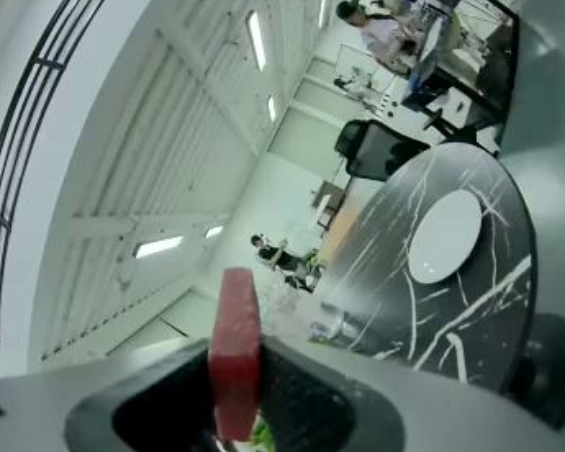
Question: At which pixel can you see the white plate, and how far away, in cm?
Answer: (446, 239), 38 centimeters

